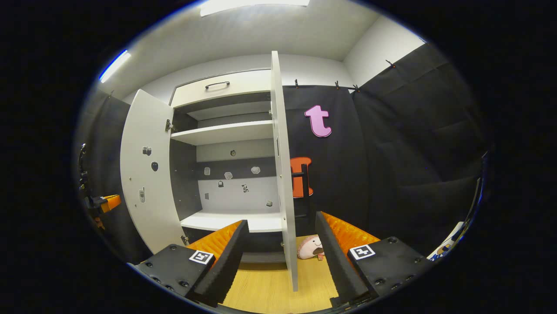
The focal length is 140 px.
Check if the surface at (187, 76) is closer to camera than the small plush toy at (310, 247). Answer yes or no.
No.
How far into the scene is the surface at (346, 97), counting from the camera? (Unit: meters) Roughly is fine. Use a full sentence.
The z-distance from the camera to the surface at (346, 97) is 0.81 meters.
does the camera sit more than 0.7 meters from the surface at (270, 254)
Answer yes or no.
No.
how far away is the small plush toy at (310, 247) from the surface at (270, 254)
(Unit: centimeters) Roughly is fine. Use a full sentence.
The segment joining the surface at (270, 254) and the small plush toy at (310, 247) has a length of 19 centimeters.
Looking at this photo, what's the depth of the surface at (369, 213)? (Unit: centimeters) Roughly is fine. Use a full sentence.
In camera coordinates, the surface at (369, 213) has a depth of 76 centimeters.
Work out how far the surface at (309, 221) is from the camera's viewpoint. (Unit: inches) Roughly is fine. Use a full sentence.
From the viewpoint of this photo, the surface at (309, 221) is 29 inches away.
